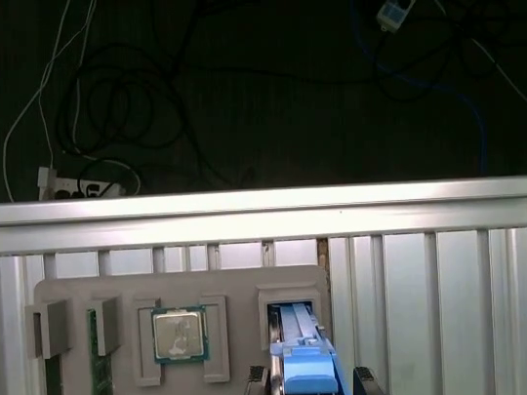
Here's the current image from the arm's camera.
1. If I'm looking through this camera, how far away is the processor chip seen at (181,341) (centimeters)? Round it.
about 26 cm
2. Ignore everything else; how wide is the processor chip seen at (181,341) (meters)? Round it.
about 0.03 m
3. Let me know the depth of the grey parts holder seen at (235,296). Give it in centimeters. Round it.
about 27 cm
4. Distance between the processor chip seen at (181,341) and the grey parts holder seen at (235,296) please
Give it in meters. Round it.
about 0.05 m
